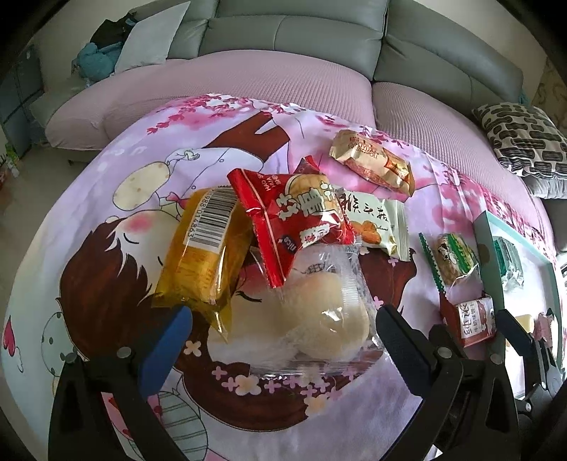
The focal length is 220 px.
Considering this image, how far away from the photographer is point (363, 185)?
0.219 metres

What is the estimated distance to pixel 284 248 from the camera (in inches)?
4.58

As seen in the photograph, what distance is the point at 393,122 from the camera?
0.371 metres

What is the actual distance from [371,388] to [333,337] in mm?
70

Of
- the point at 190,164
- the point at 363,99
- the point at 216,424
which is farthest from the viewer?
the point at 363,99

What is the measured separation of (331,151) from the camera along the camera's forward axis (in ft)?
0.680

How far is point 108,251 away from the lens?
147mm

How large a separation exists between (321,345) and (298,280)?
3.8 cm

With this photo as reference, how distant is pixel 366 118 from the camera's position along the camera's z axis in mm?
376

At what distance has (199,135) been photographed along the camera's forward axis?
233 millimetres

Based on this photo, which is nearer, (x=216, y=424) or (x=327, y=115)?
(x=216, y=424)

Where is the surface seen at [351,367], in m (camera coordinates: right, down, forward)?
(0.048, 0.087, 0.130)

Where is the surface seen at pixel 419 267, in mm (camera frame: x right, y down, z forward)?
(127, 22, 172)

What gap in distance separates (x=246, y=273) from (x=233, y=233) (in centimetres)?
4.4

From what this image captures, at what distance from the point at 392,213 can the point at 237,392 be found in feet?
0.649

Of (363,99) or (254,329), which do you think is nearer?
(254,329)

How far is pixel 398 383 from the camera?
0.402ft

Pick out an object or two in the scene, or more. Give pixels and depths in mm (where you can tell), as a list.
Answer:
- red snack pack (297, 223): 115 mm
- clear-wrapped pale bun (329, 312)
- yellow cake pack (201, 255): 117 mm
